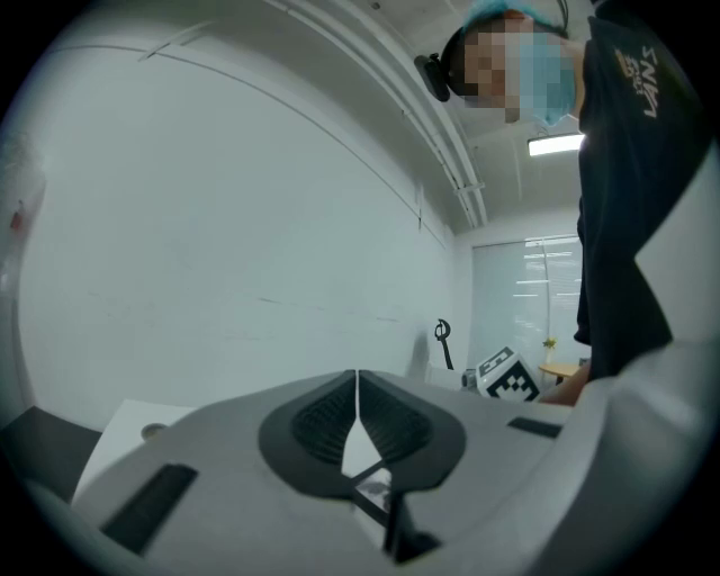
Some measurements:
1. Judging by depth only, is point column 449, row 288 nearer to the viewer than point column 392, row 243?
No.
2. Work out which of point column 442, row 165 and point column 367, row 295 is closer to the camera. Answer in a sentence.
Point column 367, row 295 is nearer.
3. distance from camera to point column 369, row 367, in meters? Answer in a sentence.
Its depth is about 1.03 m.
